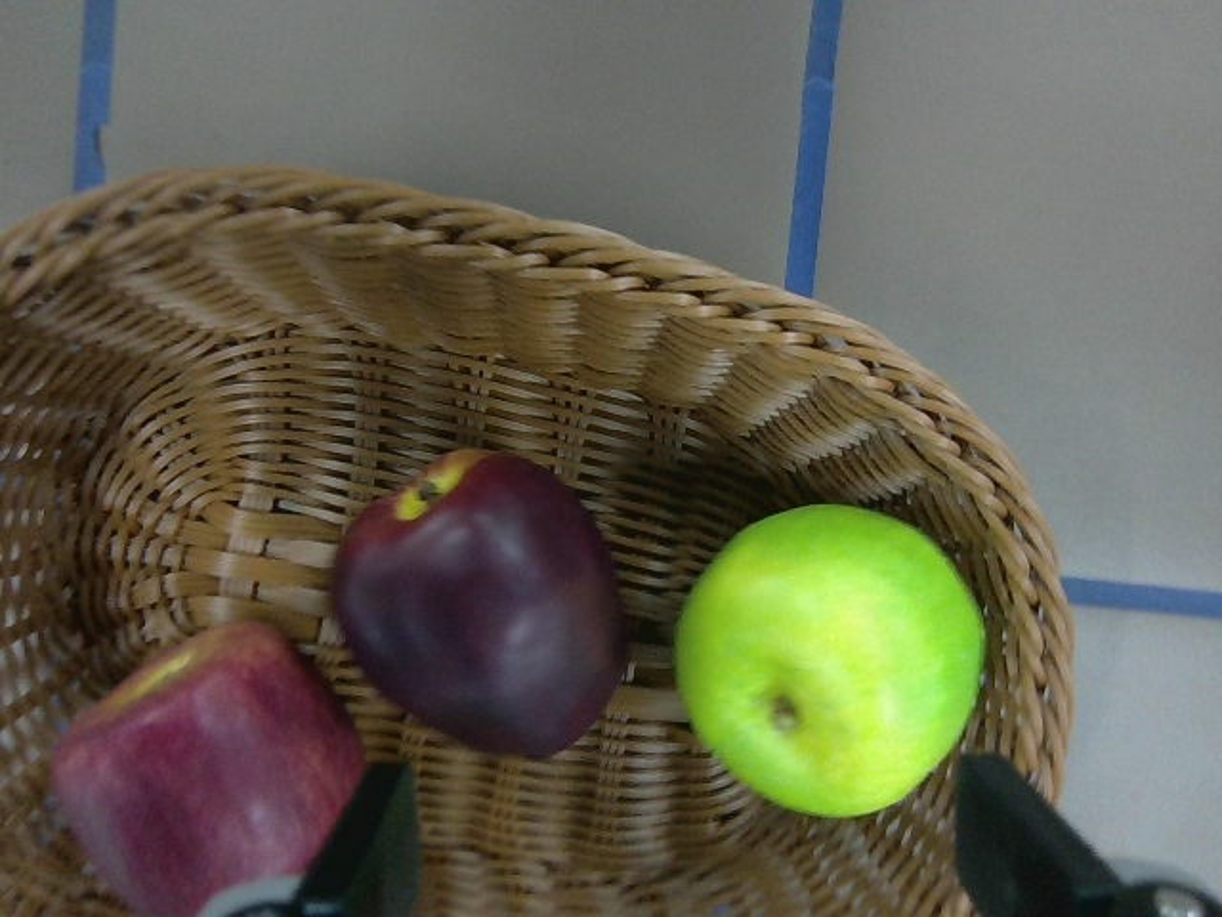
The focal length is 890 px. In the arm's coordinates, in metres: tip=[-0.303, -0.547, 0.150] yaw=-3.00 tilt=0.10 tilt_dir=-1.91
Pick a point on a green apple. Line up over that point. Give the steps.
Green apple: pixel (783, 698)
Where the gripper would land: (633, 622)
Error right in the picture ~ 0.034 m
Error up in the picture ~ -0.007 m
Picture right, in the arm's axes = (cos(yaw), sin(yaw)) = (cos(-3.00), sin(-3.00)) = (-0.990, -0.141)
Picture up, in the arm's axes = (-sin(yaw), cos(yaw)) = (0.141, -0.990)
Move = error right * picture right + error up * picture up = 0.034 * (-0.990, -0.141) + (-0.007) * (0.141, -0.990) = (-0.035, 0.002) m
Goal = tip + move = (-0.303, -0.547) + (-0.035, 0.002) = (-0.338, -0.545) m
Distance to move = sqrt((-0.035)**2 + 0.002**2) = 0.035 m
Lined up to begin with (within 0.02 m)? 0.035 >= 0.02, so no
